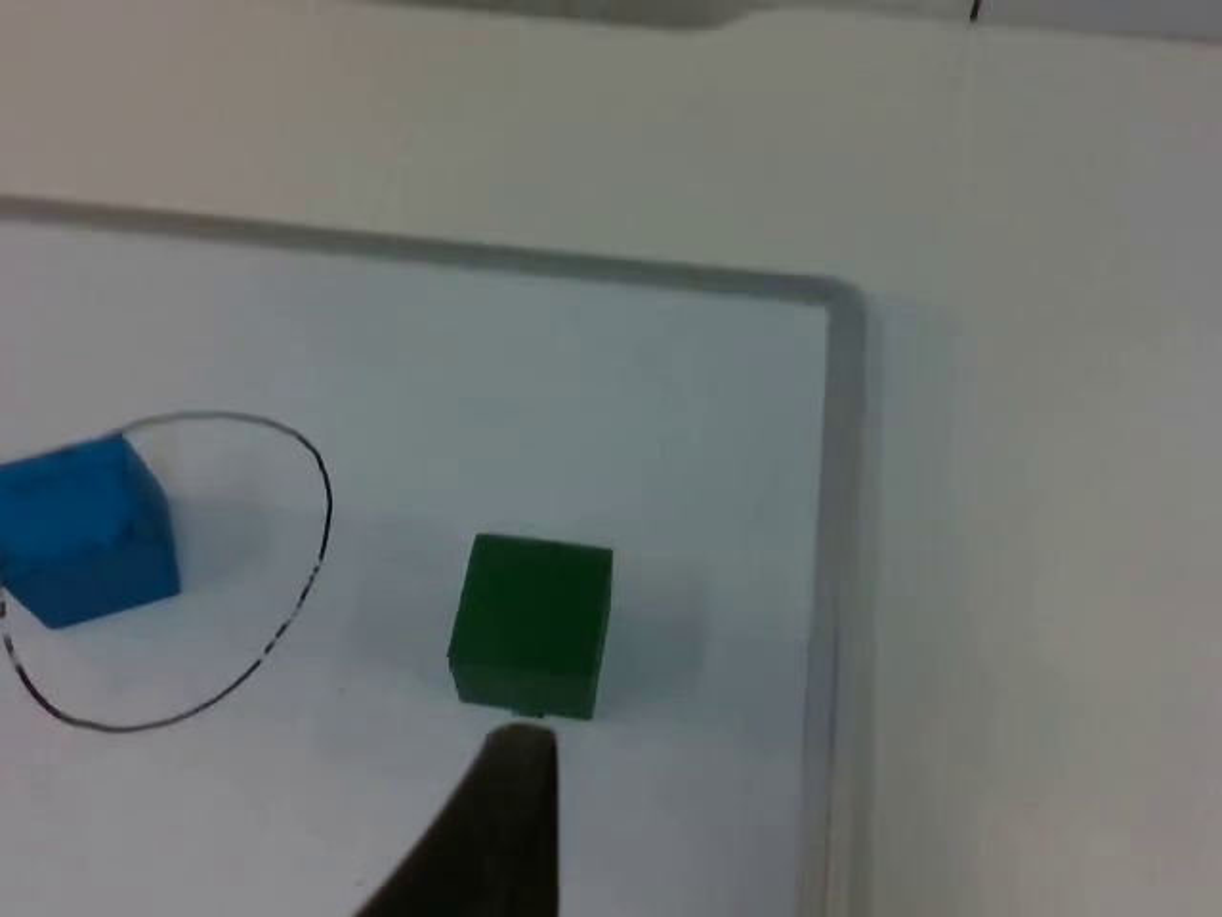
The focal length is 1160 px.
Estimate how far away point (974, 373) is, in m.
0.497
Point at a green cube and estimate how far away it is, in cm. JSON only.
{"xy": [531, 623], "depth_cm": 38.1}
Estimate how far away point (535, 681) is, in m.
0.383
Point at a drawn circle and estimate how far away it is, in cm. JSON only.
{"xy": [316, 476], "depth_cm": 47.1}
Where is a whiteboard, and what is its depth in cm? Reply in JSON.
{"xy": [573, 383], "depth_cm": 49.5}
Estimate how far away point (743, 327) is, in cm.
51.0
